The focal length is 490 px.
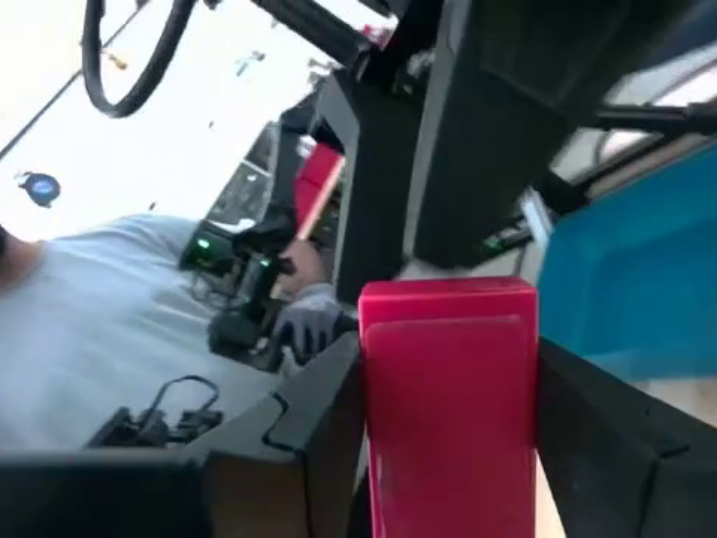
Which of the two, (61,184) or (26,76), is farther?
(61,184)

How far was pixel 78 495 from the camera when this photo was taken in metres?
0.037

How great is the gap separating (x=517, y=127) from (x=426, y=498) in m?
0.075

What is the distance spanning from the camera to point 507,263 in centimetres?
79.2

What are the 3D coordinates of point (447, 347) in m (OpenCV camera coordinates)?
(0.017, 0.015, 0.092)

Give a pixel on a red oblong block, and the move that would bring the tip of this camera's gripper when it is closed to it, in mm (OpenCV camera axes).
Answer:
[444, 396], offset (-3, 6, -15)

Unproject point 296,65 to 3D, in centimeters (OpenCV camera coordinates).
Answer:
(-52.9, -177.1, 426.8)

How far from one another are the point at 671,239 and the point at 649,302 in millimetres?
71

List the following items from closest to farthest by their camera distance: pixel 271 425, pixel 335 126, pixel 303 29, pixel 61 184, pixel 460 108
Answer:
pixel 271 425 → pixel 460 108 → pixel 335 126 → pixel 303 29 → pixel 61 184

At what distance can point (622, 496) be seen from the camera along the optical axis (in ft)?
0.206

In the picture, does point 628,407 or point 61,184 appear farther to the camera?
point 61,184

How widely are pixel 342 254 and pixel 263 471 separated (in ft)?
0.291

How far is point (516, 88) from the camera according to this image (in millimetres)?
89

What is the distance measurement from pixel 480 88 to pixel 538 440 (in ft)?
0.223

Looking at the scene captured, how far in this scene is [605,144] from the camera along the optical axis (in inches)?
26.12

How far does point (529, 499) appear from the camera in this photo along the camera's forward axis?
0.311 ft

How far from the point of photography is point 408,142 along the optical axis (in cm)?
15.4

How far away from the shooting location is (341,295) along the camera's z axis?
0.131 m
